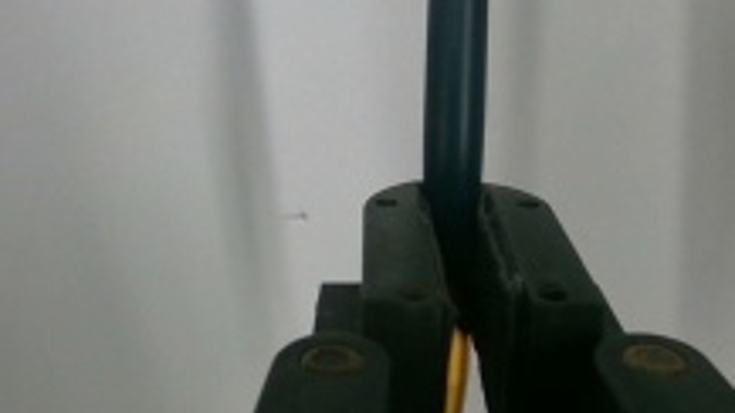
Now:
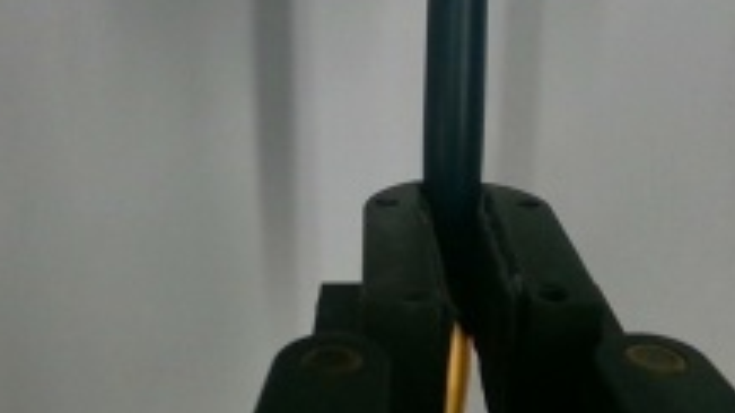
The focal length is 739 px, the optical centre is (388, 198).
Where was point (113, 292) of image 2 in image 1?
out of view
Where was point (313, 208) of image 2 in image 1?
out of view
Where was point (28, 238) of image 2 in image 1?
out of view
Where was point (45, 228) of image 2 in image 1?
out of view
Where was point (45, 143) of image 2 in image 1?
out of view
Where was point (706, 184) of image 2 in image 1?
out of view
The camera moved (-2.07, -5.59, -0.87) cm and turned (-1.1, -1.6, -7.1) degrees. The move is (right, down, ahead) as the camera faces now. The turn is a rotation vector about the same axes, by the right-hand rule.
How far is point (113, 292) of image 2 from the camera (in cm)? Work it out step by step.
Same point in image 1: out of view, so can't triangulate
Depth by eye ≈ 17.8 cm
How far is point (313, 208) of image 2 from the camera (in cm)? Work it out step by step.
Same point in image 1: out of view, so can't triangulate
Depth by eye ≈ 17.2 cm
